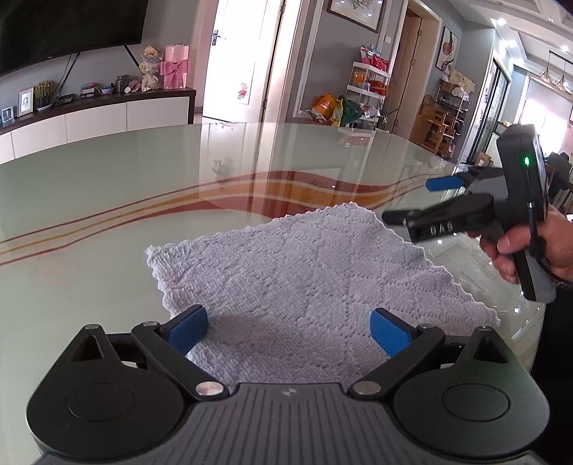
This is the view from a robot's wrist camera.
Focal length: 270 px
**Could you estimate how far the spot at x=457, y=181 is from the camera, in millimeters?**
287 millimeters

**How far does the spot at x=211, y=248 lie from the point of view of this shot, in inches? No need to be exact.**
8 inches

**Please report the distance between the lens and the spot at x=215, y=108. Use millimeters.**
2380 millimeters

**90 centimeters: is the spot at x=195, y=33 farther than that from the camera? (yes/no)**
yes

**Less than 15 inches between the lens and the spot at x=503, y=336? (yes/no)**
yes

